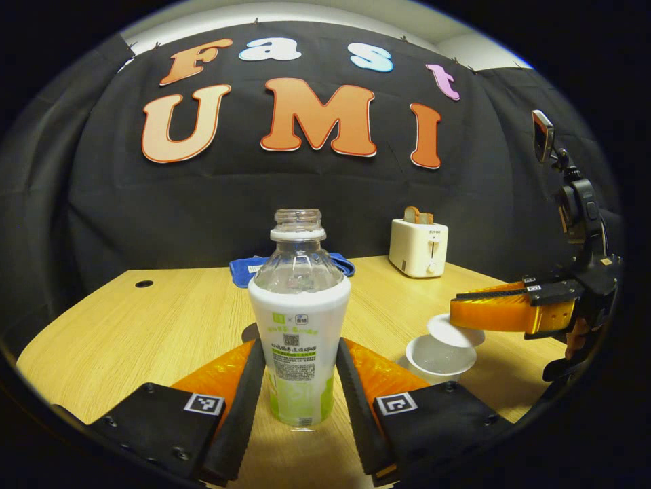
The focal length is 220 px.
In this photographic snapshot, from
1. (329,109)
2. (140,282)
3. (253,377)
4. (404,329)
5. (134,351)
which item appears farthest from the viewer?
(329,109)

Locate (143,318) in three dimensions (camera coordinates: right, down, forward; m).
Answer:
(-0.317, 0.150, 0.261)

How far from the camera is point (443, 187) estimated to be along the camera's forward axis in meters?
0.679

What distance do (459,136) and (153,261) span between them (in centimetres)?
118.9

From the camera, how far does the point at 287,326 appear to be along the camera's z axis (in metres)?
0.096

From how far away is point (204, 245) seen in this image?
0.543 m

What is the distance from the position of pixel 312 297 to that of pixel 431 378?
143 millimetres

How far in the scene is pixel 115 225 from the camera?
1.379 feet

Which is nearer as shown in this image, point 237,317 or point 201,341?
point 201,341

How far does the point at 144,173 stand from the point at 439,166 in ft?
3.096

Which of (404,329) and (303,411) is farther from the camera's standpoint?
(404,329)

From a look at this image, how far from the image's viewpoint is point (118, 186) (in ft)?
1.289

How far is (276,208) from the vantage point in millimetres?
576

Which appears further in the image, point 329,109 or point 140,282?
point 329,109

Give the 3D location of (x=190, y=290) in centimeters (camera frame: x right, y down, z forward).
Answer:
(-29.5, 11.5, 40.1)

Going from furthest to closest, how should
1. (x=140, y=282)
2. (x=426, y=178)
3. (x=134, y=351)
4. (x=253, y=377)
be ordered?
(x=426, y=178), (x=140, y=282), (x=134, y=351), (x=253, y=377)

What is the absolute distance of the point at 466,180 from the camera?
68.7 cm

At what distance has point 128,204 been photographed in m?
0.421

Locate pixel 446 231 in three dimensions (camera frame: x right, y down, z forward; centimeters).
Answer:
(33.0, -3.9, 52.2)

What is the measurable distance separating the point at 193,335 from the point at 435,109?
1022 mm

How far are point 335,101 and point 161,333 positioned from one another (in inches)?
29.69

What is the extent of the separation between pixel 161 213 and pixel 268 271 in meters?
0.570

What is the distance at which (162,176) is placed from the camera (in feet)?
1.441
